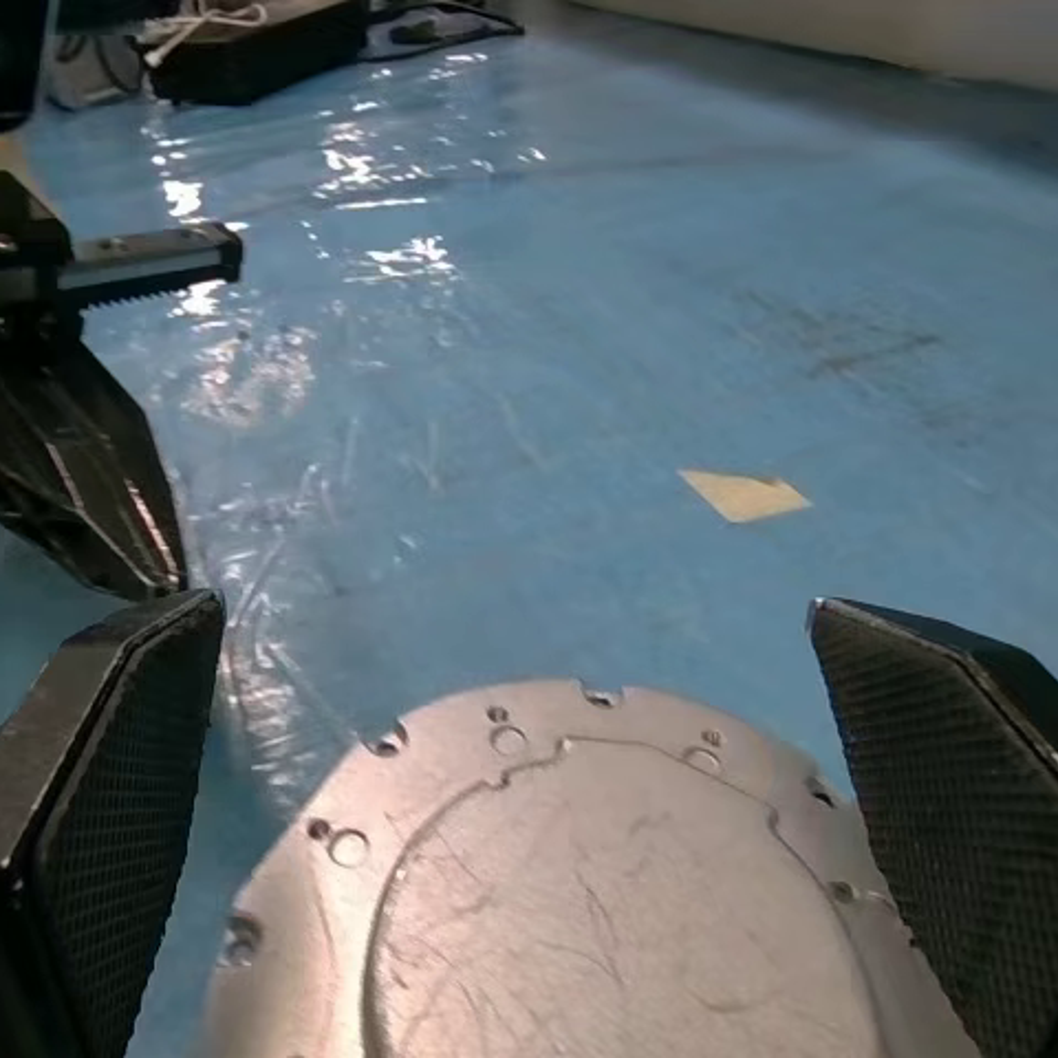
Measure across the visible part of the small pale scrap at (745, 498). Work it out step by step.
Actual size ≈ 3.1 cm
Edge pixels: (699, 494), (809, 505)
Apparent size = √((809 − 699)² + (505 − 494)²) = 111 px
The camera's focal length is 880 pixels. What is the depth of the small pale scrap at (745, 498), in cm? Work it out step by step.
Distance = focal length × actual size ÷ apparent size = 880 × 3.1 ÷ 111 = 24.6 cm
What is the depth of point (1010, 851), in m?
0.068
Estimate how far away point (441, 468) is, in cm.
28.6
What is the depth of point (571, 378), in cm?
32.4
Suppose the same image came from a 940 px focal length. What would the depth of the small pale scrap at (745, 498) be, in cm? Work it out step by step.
Distance = focal length × actual size ÷ apparent size = 940 × 3.1 ÷ 111 = 26.3 cm
